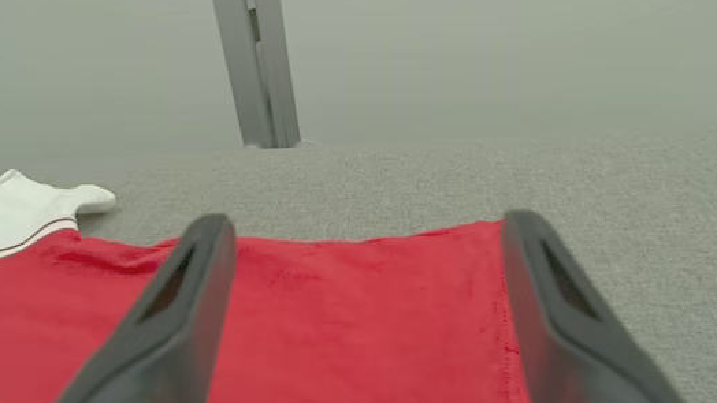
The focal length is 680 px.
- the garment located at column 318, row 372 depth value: 11.9 inches
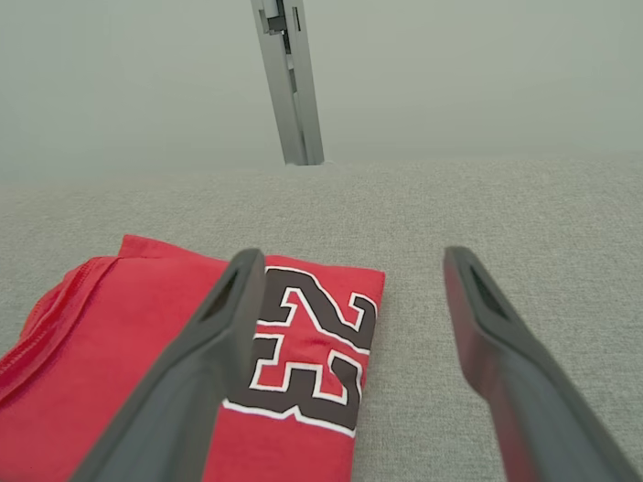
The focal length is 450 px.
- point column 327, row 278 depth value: 11.0 inches
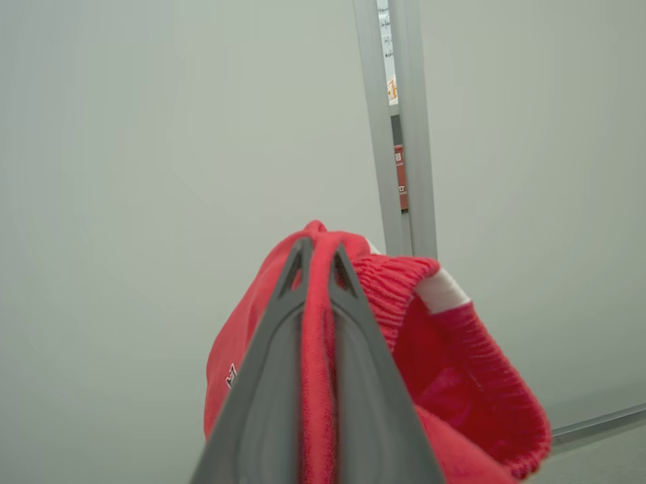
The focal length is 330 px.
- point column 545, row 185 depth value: 20.3 inches
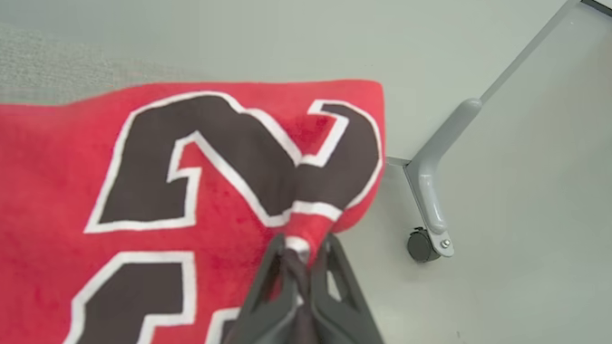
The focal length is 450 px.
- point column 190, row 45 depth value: 23.0 inches
